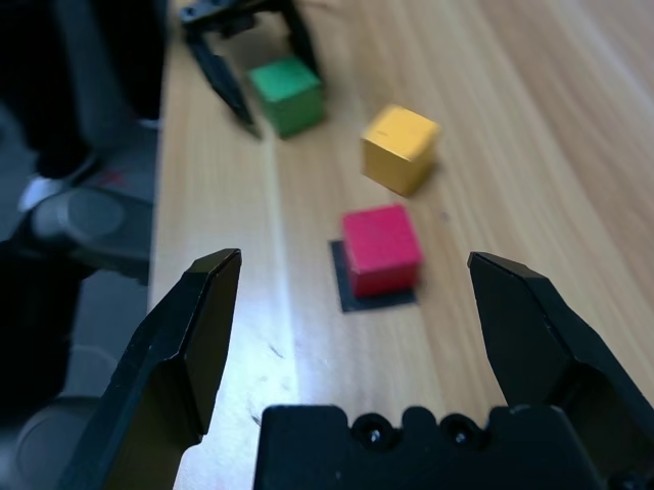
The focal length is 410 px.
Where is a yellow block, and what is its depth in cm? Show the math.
Location: (401, 138)
Endpoints: (380, 182), (417, 115)
Size in pixels = sqrt((417 - 380)**2 + (182 - 115)**2) = 77 px
Real size ~ 5.4 cm
Depth = focal length * real size / size in pixels = 410 * 5.4 / 77 = 28.8 cm
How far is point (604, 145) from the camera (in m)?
0.311
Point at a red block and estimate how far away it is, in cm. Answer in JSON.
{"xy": [380, 240], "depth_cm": 24.1}
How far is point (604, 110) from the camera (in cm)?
32.9
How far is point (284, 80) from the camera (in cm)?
31.3
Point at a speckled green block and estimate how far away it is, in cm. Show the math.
Location: (289, 89)
Endpoints: (277, 61), (305, 127)
Size in pixels = sqrt((305 - 277)**2 + (127 - 61)**2) = 72 px
Real size ~ 5.5 cm
Depth = focal length * real size / size in pixels = 410 * 5.5 / 72 = 31.3 cm
